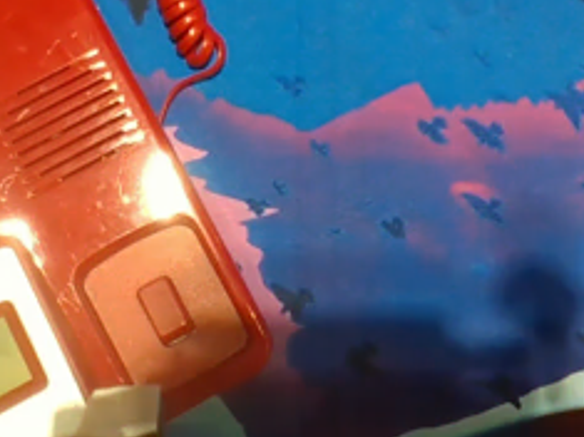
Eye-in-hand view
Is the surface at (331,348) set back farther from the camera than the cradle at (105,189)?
yes
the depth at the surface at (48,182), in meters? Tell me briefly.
The surface at (48,182) is at a depth of 0.376 m.
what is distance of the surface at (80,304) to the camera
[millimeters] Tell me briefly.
In camera coordinates, the surface at (80,304) has a depth of 375 mm.
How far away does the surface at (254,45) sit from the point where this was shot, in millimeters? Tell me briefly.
The surface at (254,45) sits 423 mm from the camera.
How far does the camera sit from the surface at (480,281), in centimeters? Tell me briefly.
The surface at (480,281) lies at roughly 43.9 cm from the camera.
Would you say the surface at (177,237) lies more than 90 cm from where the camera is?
no
